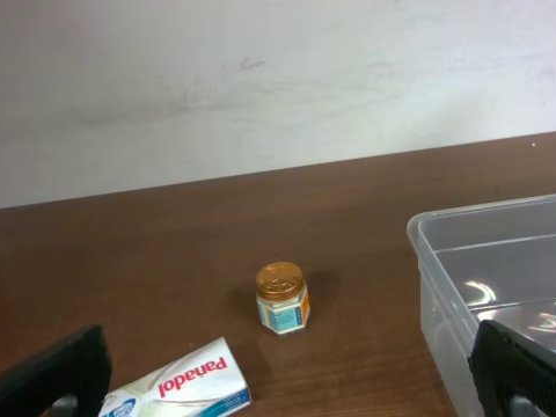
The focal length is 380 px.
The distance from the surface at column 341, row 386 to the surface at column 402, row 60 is forty-eight centimetres.
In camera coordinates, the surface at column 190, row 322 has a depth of thirty-six centimetres.
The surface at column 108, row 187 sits sixty-six centimetres from the camera.
